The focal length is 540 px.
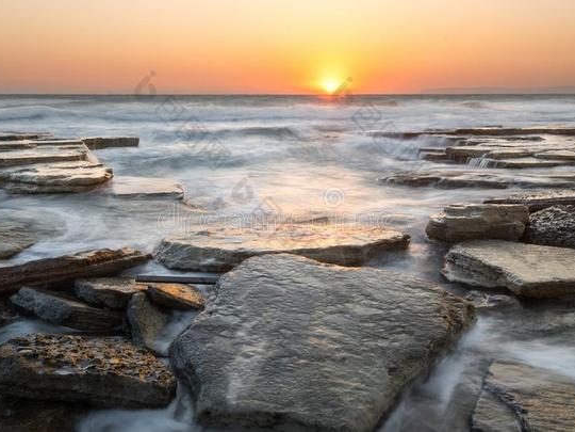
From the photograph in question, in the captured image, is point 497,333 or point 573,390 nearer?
point 573,390

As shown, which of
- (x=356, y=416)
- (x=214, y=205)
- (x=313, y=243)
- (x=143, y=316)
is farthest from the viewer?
(x=214, y=205)

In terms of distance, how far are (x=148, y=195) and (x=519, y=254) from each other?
2776mm

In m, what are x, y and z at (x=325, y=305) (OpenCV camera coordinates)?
(0.14, 0.34, 2.04)

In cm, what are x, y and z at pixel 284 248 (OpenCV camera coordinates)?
(-1, 16, 278)

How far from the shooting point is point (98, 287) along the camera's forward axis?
2.36m

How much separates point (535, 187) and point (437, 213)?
4.50 feet

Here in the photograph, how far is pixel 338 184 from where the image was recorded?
20.2ft

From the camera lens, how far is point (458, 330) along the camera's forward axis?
2133 mm

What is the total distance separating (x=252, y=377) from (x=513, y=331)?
116 centimetres

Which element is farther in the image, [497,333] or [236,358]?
[497,333]

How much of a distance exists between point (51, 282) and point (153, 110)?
21.4 metres

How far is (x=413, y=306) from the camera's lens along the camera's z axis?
2090 millimetres

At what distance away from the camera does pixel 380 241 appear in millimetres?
3021

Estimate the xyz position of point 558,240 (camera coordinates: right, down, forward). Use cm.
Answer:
(148, 13, 298)

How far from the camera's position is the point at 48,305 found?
231cm

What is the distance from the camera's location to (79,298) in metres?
2.39

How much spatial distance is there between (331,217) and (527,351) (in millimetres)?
2191

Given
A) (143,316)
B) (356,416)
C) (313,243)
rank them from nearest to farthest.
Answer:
(356,416)
(143,316)
(313,243)

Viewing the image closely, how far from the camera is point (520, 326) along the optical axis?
7.28ft

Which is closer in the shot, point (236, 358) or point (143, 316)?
point (236, 358)

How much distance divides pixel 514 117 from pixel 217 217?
18.3 metres

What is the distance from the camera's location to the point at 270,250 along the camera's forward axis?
273 centimetres
